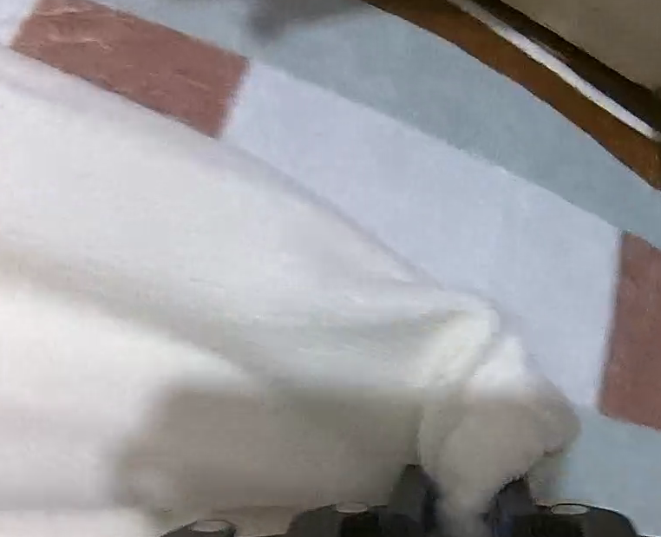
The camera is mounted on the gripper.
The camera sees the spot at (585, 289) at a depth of 21 cm.
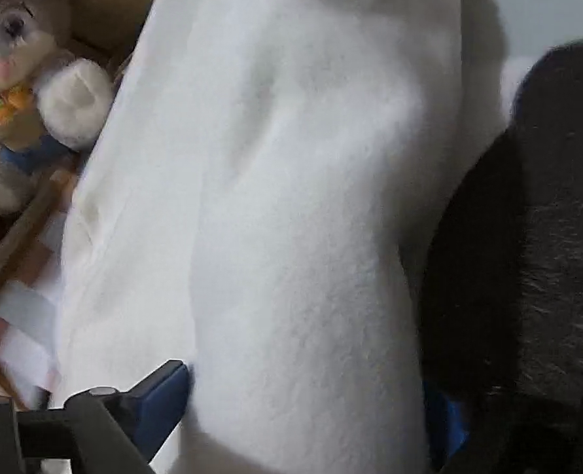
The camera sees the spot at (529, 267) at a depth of 14 cm.
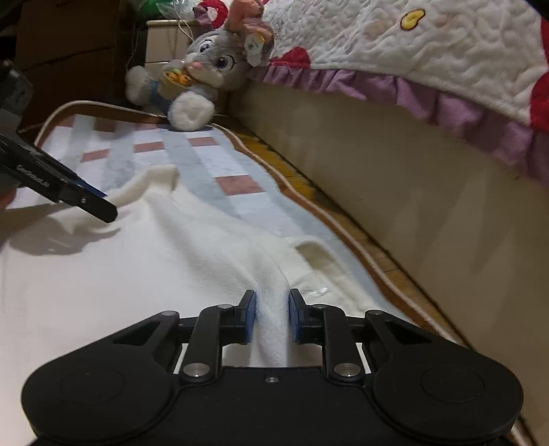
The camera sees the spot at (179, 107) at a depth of 59 cm.
